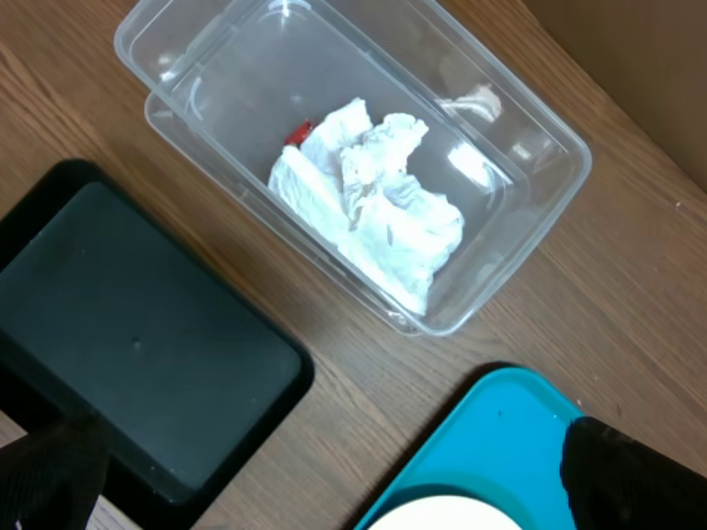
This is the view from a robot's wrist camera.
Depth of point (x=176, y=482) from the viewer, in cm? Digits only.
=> 39.9
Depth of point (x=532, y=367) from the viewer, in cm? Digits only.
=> 45.2
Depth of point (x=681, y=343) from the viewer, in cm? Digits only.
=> 47.5
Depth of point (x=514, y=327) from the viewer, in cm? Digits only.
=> 45.2
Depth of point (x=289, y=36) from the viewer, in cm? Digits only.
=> 44.0
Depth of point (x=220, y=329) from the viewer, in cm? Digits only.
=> 41.1
